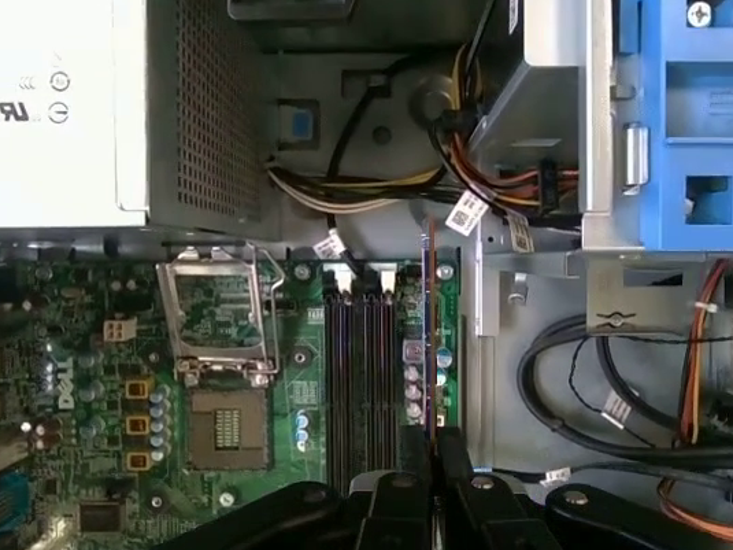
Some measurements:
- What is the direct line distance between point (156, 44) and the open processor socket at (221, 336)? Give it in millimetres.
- 167 mm
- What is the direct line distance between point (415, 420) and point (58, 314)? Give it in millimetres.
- 189 mm
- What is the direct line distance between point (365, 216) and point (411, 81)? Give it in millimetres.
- 74 mm
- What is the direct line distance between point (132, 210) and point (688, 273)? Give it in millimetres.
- 215 mm
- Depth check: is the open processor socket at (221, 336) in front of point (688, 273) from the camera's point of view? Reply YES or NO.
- NO
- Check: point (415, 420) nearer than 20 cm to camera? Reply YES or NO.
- NO
